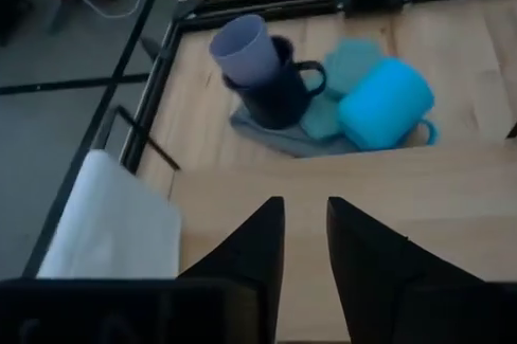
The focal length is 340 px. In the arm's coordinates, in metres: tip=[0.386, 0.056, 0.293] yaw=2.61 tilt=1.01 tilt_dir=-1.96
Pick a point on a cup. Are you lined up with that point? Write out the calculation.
Cup: pixel (275, 101)
Going straight down, the gripper lands: below the picture
Offset right in the picture: about -0.066 m
Offset up in the picture: about 0.279 m
Picture right, in the arm's axes = (cos(yaw), sin(yaw)) = (cos(2.61), sin(2.61)) = (-0.862, 0.507)
Picture up, in the arm's axes = (-sin(yaw), cos(yaw)) = (-0.507, -0.862)
Move = offset right * picture right + offset up * picture up = -0.066 * (-0.862, 0.507) + 0.279 * (-0.507, -0.862) = (-0.085, -0.274) m
Target = tip + move = (0.386, 0.056) + (-0.085, -0.274) = (0.301, -0.218) m
Distance to move = sqrt((-0.085)^2 + (-0.274)^2) = 0.287 m
Lined up (within 0.02 m)? 0.287 >= 0.02, so no
